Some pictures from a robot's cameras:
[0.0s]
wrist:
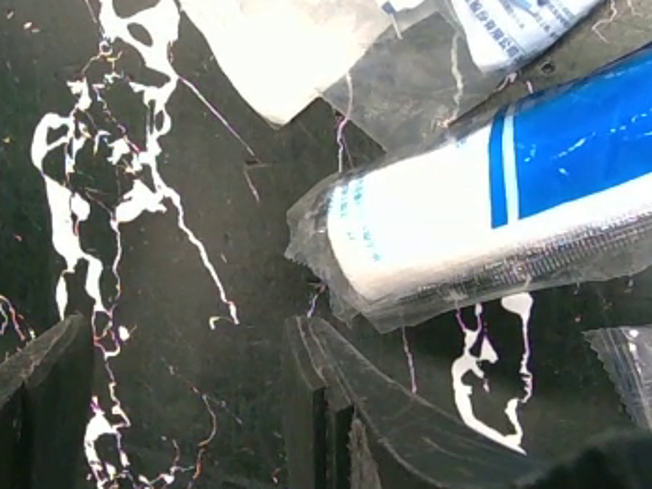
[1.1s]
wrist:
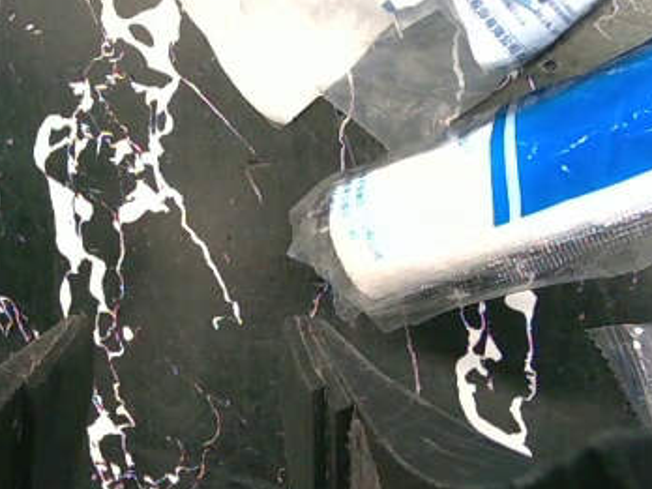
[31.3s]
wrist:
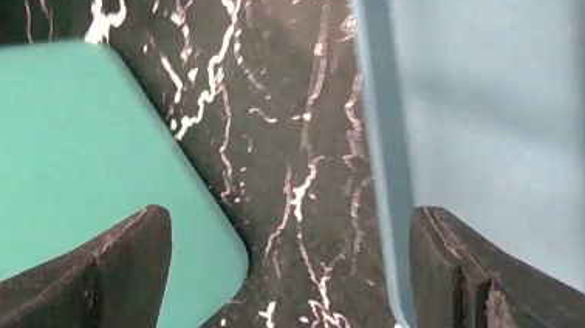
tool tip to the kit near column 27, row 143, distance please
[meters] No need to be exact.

~0.13 metres

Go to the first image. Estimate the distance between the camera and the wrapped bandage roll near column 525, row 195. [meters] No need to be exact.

~0.14 metres

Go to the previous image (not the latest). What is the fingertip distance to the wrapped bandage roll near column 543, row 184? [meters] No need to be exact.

~0.08 metres

